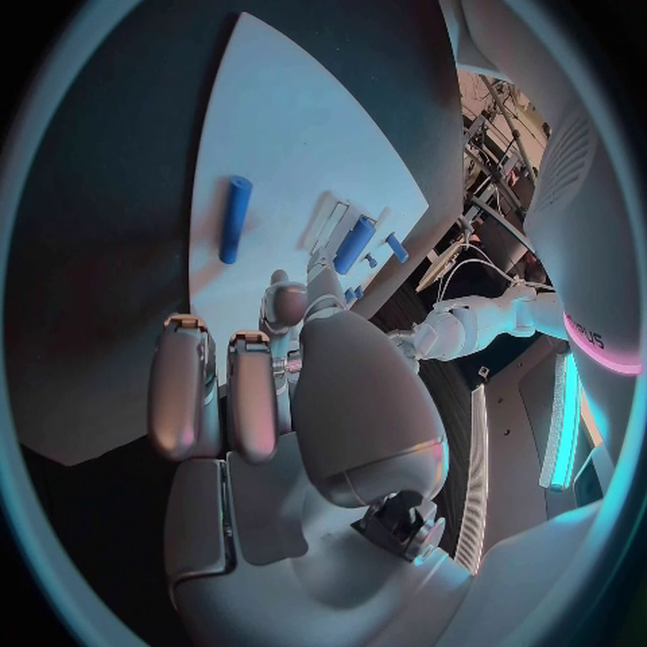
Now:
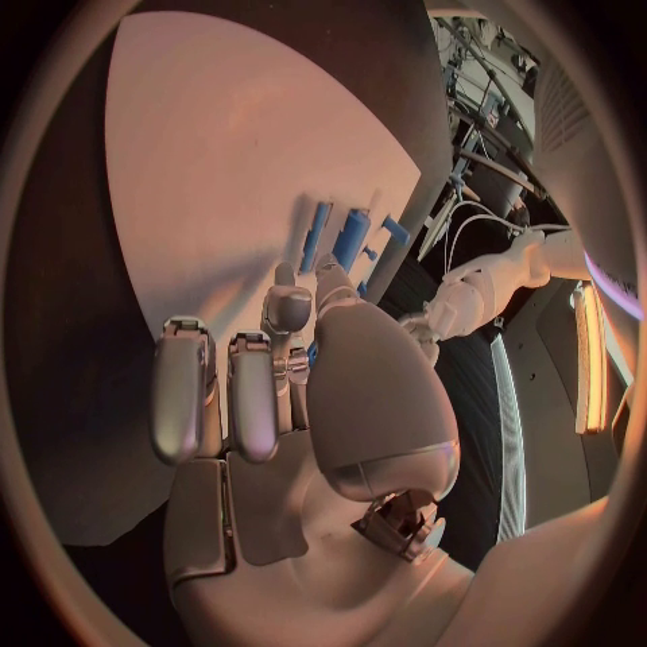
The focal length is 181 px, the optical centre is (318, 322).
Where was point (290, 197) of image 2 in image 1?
[318, 191]
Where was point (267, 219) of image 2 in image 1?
[298, 201]
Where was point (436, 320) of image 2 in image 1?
[419, 339]
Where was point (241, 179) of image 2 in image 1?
[289, 165]
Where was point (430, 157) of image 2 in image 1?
[440, 194]
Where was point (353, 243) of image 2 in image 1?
[358, 244]
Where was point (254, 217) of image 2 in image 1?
[289, 196]
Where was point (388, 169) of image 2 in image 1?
[399, 194]
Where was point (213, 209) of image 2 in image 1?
[264, 178]
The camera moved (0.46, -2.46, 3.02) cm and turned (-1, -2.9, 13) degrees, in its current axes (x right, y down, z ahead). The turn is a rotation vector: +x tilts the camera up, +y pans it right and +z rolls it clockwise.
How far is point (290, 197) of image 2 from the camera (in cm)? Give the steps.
In image 1: (318, 191)
Lens distortion: too large to triangulate
Estimated depth ≈ 10.7 cm
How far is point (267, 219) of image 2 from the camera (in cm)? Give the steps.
In image 1: (298, 201)
Lens distortion: too large to triangulate
Estimated depth ≈ 10.5 cm
